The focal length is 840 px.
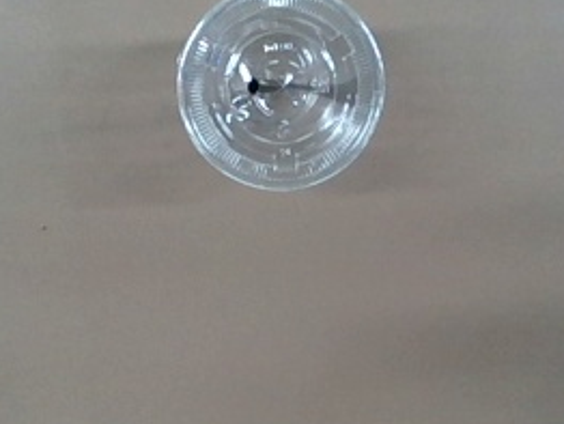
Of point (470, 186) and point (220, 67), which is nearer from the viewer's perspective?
point (220, 67)

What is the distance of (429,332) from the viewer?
0.576 m

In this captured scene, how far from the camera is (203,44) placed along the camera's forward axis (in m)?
0.395

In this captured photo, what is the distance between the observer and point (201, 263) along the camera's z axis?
558mm

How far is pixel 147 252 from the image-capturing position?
1.822 ft

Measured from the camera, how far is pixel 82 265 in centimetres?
55.5

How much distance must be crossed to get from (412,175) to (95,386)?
26.0 cm

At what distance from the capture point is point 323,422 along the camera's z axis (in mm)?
586

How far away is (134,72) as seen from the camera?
0.531m

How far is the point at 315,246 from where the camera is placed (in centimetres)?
56.0

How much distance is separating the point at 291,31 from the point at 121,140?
18.3 centimetres

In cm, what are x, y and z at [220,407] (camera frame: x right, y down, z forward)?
(-4.3, 13.8, 58.0)

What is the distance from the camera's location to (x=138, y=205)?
54.9cm

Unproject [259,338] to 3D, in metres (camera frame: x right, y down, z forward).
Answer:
(-0.016, 0.088, 0.571)

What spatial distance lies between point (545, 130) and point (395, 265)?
133 millimetres

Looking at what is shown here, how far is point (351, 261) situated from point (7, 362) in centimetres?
24.6

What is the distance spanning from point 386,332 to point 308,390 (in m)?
0.068

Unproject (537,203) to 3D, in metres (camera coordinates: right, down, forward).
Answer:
(0.170, -0.005, 0.561)
